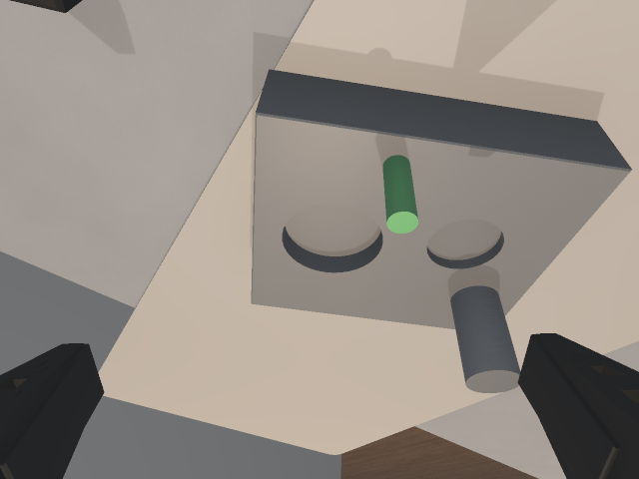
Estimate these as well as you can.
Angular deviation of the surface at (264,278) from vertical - 90 degrees
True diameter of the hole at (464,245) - 3 centimeters
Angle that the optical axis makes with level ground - 43 degrees
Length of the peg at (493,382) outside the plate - 3 centimeters
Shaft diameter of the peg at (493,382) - 2 centimeters
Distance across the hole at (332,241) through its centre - 4 centimeters
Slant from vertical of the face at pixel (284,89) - 0 degrees
